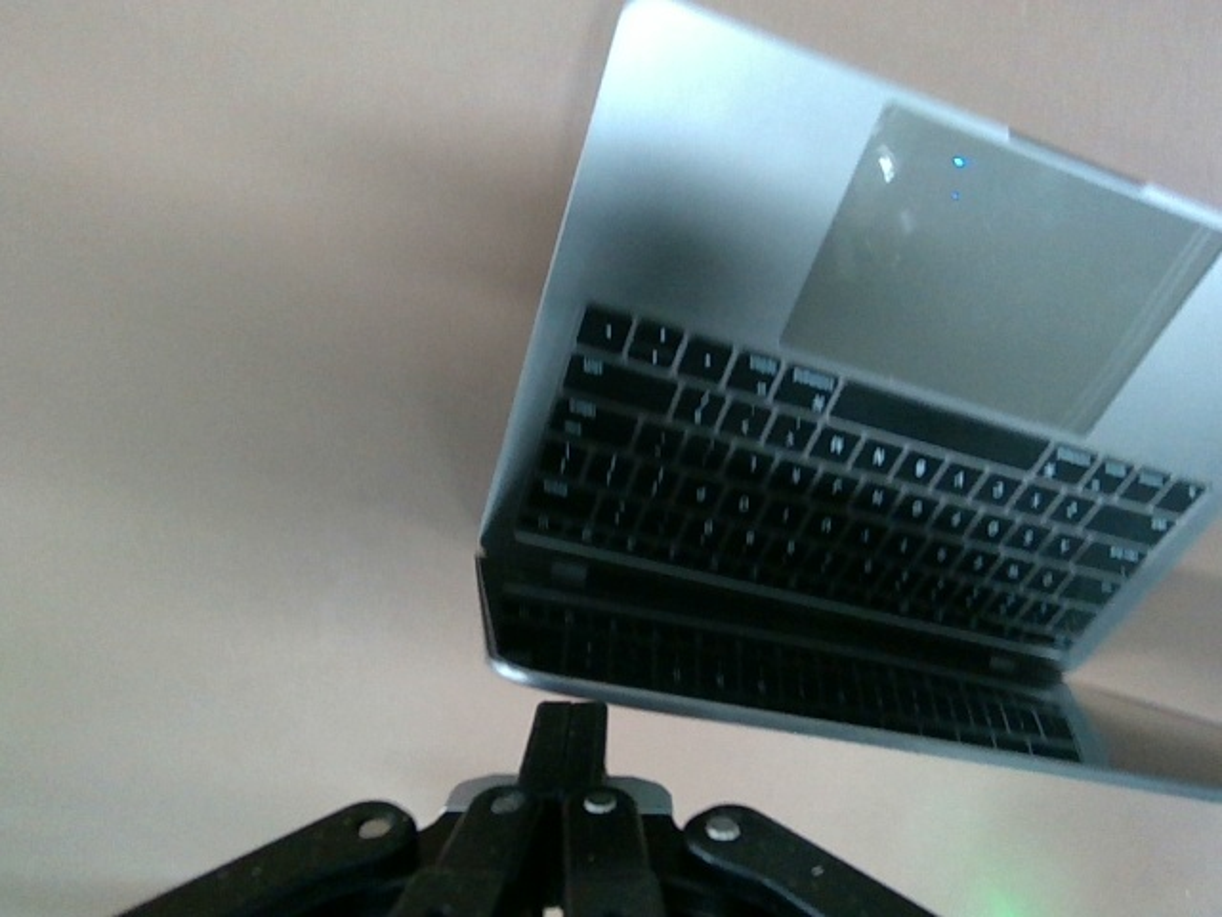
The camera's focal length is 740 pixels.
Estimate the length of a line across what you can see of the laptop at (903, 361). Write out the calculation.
Actual size ≈ 22.1 cm
Endpoints: (838, 735), (948, 105)
Size in the image = √((948 - 838)² + (735 - 105)²) = 640 px
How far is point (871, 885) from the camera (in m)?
0.10
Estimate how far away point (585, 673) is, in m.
0.27
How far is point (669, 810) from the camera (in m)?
0.16
